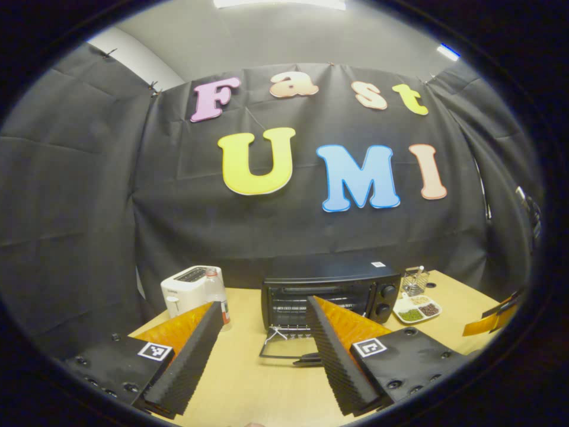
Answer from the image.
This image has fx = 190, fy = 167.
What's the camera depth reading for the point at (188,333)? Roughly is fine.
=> about 8 centimeters
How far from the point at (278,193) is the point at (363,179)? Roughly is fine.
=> about 37 centimeters
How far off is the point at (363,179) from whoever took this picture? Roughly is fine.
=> about 75 centimeters
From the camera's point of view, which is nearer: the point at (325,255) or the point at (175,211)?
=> the point at (325,255)
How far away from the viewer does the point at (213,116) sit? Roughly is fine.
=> about 85 centimeters
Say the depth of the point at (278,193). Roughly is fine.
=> about 77 centimeters
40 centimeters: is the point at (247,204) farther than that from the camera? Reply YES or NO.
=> YES
